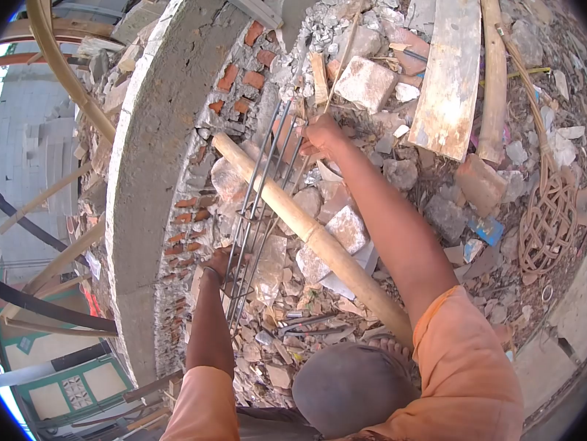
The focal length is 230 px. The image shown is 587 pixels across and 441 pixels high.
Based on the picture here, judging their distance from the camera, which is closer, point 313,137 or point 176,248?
point 313,137

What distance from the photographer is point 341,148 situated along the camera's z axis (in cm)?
36.2

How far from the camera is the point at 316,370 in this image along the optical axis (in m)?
0.226

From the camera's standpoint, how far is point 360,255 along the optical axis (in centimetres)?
41.5

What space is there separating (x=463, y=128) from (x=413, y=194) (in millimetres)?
182

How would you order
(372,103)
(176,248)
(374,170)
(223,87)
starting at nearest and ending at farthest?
1. (374,170)
2. (372,103)
3. (223,87)
4. (176,248)

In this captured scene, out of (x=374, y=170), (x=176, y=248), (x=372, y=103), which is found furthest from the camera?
(x=176, y=248)

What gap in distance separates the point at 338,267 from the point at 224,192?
0.300 metres

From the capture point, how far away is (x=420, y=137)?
0.358 m

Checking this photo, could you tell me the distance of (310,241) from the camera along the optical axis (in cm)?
39.8

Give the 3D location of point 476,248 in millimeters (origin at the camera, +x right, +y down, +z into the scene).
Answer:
(407, 65, 377)

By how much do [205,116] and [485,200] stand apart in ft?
2.057

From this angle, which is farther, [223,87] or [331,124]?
[223,87]

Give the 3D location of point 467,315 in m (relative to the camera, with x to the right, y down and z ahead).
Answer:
(0.186, 0.103, 0.170)

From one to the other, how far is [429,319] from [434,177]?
0.324 metres

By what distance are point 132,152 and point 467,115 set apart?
25.91 inches

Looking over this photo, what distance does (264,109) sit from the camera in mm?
546

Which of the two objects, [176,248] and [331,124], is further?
[176,248]

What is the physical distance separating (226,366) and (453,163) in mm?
593

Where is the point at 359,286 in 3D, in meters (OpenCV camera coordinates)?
(0.112, 0.112, 0.359)

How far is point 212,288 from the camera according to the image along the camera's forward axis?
0.474 m

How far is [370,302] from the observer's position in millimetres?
348

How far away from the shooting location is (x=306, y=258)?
0.433m
